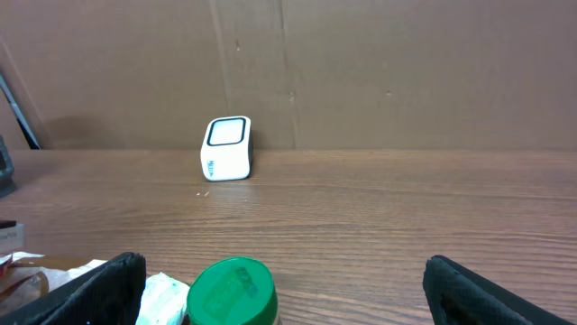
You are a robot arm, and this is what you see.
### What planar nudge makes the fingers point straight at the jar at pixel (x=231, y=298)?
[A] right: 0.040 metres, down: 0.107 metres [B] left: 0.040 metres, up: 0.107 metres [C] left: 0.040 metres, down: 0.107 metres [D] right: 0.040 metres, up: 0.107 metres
C

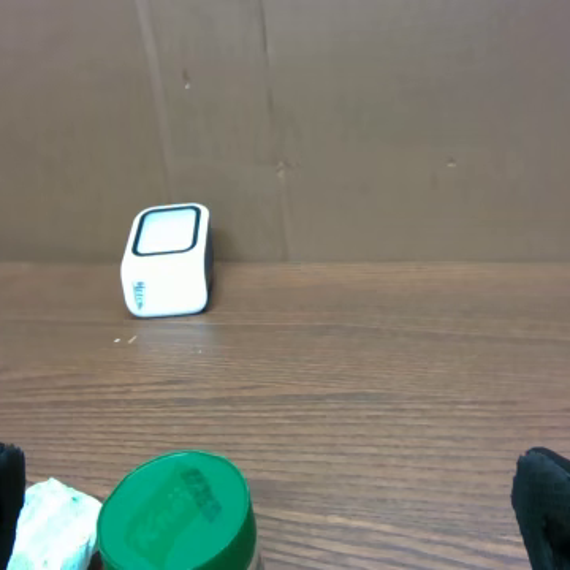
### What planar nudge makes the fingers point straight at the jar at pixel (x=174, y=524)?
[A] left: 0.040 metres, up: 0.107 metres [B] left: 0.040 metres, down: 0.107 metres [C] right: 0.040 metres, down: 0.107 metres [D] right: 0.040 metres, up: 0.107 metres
B

